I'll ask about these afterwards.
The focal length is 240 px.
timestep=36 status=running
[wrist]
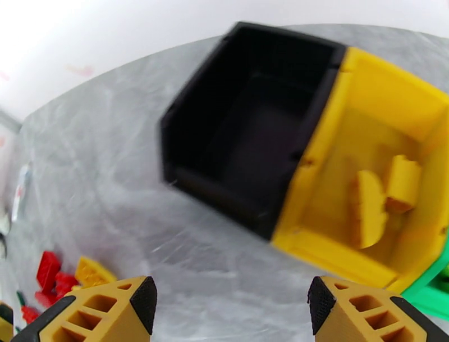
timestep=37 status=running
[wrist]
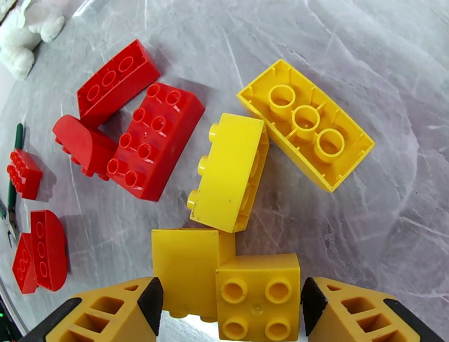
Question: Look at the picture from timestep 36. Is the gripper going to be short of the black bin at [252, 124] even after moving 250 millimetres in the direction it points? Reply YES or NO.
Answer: NO

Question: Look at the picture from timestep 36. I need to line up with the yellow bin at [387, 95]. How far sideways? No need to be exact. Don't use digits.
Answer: one hundred forty-eight millimetres to the right

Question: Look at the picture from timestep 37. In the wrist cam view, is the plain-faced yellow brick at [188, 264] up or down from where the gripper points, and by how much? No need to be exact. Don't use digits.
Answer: nine millimetres up

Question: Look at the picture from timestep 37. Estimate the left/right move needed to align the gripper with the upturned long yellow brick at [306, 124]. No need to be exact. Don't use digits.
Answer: thirty-four millimetres to the right

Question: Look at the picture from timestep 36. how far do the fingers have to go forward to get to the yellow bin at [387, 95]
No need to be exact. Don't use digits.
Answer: one hundred thirty-five millimetres

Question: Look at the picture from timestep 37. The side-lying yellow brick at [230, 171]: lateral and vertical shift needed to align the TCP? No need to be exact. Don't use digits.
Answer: two millimetres to the left; forty-one millimetres up

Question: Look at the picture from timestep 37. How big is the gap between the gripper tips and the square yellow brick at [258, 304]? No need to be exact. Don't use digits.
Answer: fourteen millimetres

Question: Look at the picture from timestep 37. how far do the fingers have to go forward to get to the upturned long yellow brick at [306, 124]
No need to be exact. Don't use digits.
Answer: forty-eight millimetres

